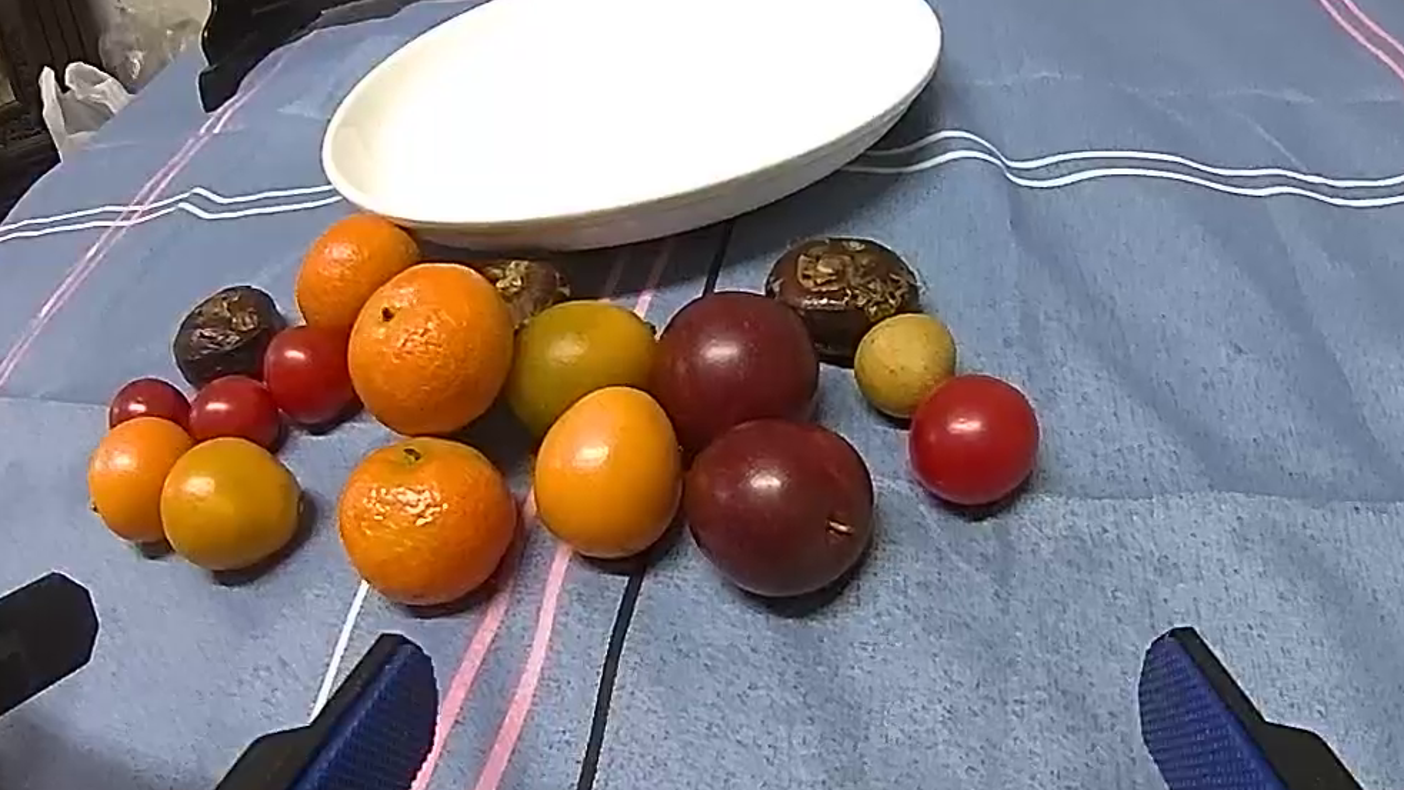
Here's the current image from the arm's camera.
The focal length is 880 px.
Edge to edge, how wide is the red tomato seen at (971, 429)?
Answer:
2.9 centimeters.
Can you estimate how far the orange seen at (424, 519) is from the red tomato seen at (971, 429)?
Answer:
12.4 centimeters.
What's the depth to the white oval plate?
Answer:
36.4 centimeters.
